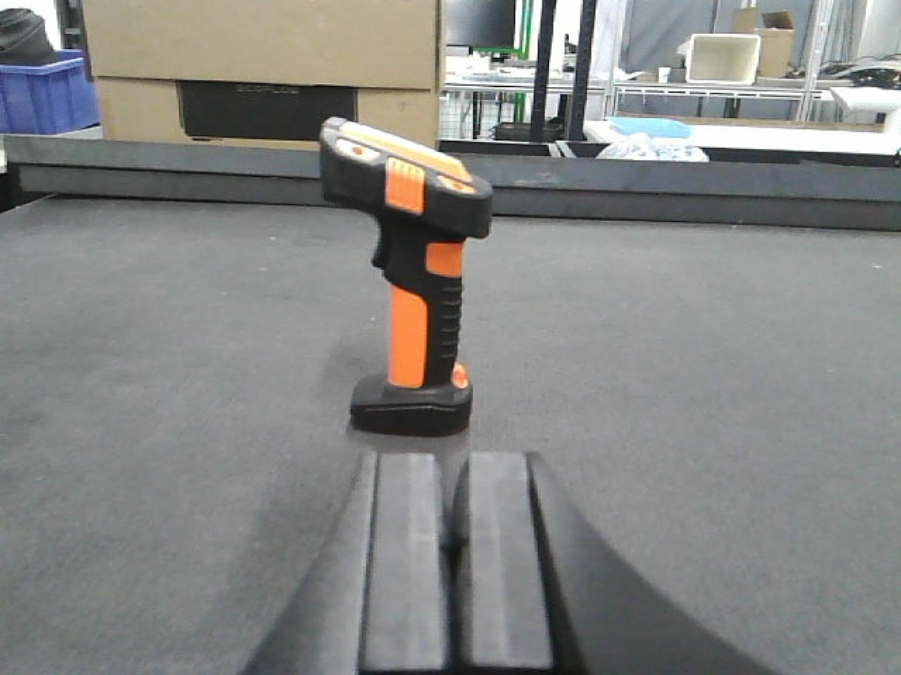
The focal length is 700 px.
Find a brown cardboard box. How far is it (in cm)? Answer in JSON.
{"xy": [348, 42], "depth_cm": 94.3}
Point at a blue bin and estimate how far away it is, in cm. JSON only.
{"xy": [45, 99], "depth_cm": 163.6}
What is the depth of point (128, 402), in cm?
46.4
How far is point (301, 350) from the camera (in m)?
0.548
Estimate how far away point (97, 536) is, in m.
0.343
